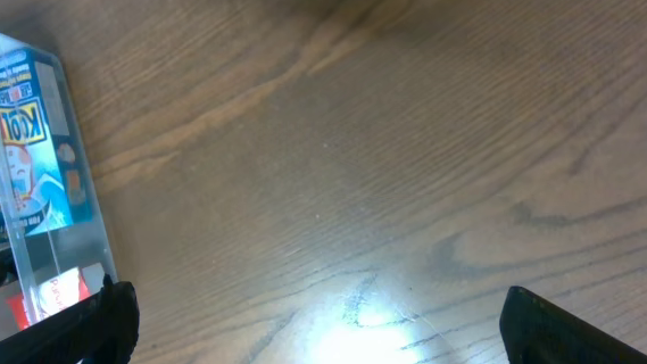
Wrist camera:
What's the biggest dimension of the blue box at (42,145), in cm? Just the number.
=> 16.7
